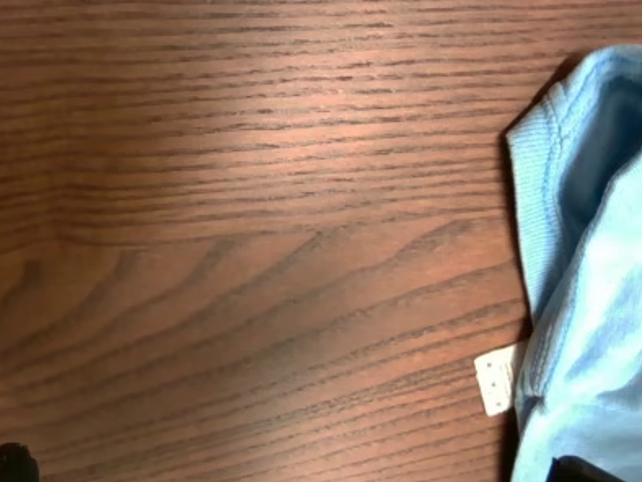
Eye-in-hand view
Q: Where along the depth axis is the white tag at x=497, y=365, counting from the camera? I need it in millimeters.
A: The white tag at x=497, y=365 sits about 206 millimeters away.
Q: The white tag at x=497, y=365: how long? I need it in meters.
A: 0.026 meters.
